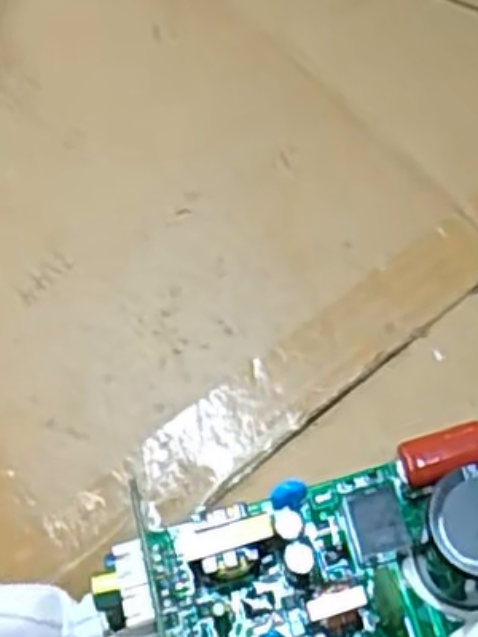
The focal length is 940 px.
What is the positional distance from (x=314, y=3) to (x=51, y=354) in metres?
0.183

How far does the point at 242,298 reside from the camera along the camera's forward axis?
328 mm

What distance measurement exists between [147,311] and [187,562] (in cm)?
9.6

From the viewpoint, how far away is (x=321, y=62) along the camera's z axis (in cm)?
36.8

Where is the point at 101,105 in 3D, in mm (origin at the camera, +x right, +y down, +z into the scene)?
(-54, -85, 371)

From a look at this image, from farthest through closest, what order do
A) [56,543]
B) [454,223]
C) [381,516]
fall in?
[454,223] > [56,543] > [381,516]

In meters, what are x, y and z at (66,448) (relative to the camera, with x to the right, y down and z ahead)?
(-0.056, 0.042, 0.312)

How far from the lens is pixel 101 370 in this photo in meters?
0.323

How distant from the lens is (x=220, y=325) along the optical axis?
0.324 meters

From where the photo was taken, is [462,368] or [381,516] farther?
[462,368]

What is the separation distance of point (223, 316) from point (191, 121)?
0.085m

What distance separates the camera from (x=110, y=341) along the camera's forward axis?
326 mm

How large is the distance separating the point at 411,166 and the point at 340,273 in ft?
0.180

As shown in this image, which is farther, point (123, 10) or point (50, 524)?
point (123, 10)

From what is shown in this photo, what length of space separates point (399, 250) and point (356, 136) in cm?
5.3

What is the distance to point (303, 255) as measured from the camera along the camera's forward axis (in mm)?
334

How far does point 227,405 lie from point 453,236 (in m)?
0.102

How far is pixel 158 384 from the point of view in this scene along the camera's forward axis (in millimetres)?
319

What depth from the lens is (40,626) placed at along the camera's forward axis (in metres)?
0.255

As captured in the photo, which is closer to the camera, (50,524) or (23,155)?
(50,524)

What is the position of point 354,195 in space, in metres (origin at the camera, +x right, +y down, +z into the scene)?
(0.043, -0.046, 0.343)

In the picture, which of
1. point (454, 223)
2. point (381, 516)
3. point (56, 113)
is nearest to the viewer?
point (381, 516)

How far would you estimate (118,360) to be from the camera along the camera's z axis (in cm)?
32.3
